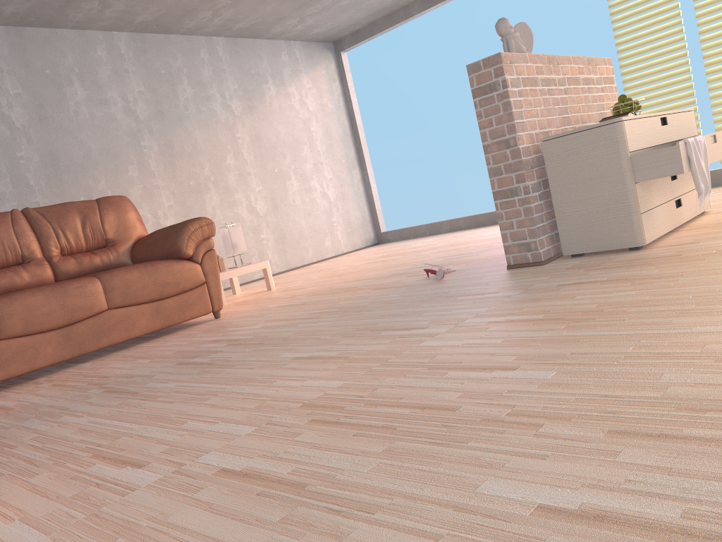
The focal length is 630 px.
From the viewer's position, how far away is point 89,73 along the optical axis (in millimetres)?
5304

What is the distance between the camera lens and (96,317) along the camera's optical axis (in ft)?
11.2

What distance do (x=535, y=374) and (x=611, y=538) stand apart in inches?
27.9

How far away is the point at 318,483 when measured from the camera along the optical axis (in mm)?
1156

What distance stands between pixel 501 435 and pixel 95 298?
9.22 ft

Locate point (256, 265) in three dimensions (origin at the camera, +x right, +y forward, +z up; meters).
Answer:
(-0.83, 4.97, 0.05)

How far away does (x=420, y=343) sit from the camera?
6.78ft

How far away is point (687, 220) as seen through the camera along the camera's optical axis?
3.35 metres

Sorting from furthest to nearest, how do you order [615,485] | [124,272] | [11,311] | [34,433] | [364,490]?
[124,272]
[11,311]
[34,433]
[364,490]
[615,485]

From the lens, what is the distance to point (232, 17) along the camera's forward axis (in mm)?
5837

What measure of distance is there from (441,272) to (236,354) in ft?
4.20

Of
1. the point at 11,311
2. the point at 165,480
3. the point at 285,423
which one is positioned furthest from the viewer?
the point at 11,311

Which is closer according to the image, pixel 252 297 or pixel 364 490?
pixel 364 490

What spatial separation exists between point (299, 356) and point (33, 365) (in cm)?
168

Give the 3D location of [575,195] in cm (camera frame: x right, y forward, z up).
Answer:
(104, 303, 37)

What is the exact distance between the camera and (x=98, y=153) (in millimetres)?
5291

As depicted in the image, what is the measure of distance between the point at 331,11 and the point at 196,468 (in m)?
5.80

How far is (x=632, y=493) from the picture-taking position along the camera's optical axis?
0.88 metres

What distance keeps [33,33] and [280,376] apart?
4.39 meters

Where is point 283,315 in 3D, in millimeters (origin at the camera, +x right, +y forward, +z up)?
(-424, 3436, -246)

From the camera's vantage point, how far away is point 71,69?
5.20 metres

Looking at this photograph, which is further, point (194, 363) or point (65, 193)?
point (65, 193)

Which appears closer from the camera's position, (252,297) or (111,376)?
(111,376)
